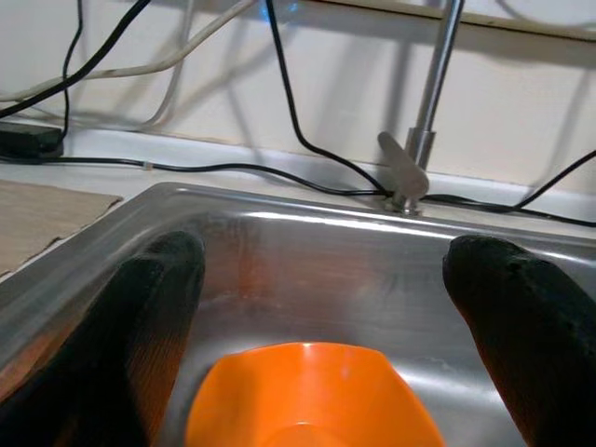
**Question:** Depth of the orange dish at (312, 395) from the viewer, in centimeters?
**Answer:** 33.7

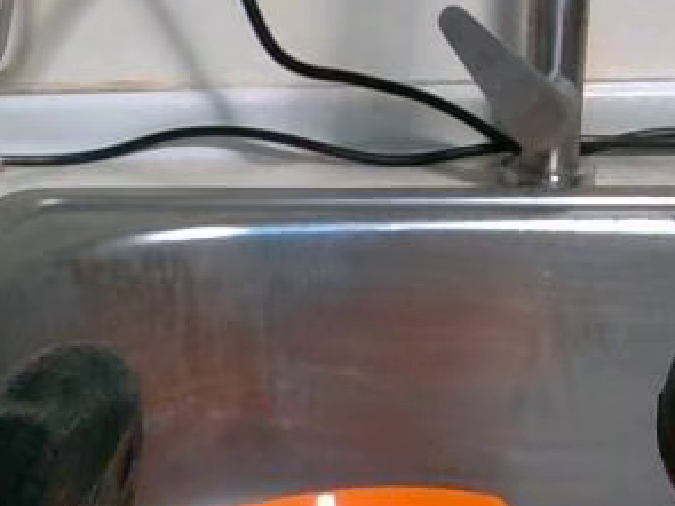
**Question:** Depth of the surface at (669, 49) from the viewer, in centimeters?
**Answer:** 48.2

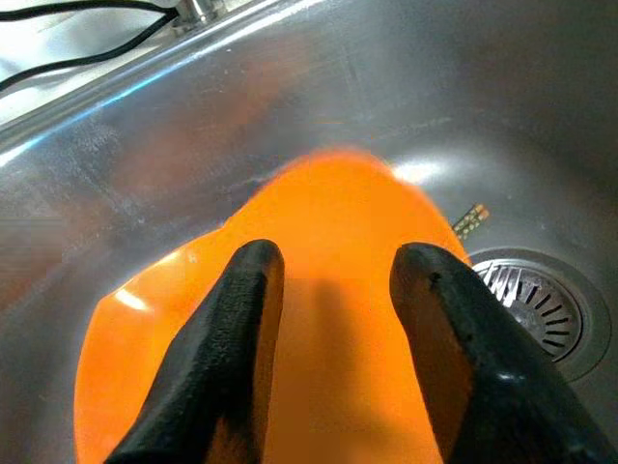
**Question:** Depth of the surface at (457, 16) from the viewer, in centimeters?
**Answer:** 26.9

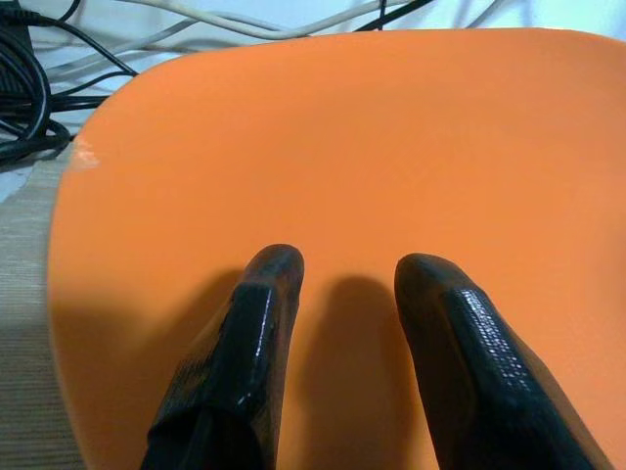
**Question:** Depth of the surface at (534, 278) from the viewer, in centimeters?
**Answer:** 11.3

